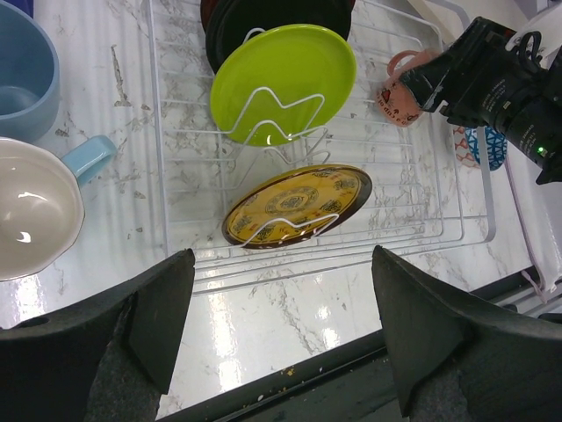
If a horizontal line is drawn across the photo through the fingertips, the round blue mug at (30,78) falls above it.
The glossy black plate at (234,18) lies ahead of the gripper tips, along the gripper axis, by 9.8 inches.
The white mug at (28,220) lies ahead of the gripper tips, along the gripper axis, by 3.2 inches.
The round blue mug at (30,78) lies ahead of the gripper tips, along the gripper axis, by 7.2 inches.
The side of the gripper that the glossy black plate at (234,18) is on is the left.
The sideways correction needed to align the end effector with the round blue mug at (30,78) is 8.2 inches left.
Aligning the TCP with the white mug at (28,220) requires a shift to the left.
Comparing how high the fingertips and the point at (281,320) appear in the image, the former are higher.
